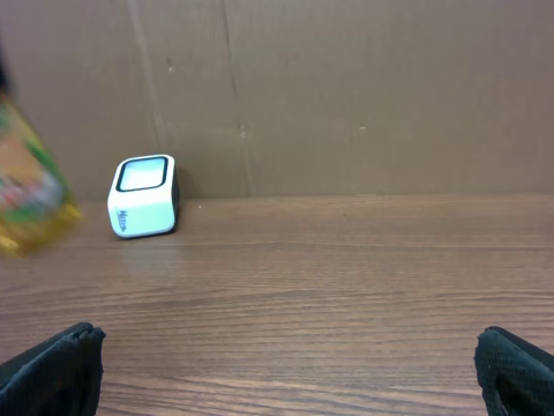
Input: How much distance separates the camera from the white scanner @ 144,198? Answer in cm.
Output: 54.3 cm
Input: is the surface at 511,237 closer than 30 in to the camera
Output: yes
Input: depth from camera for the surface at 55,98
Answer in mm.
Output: 651 mm
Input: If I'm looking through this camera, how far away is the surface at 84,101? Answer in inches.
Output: 25.3 in
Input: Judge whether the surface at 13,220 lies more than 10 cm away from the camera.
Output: yes
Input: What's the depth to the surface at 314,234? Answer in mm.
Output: 524 mm
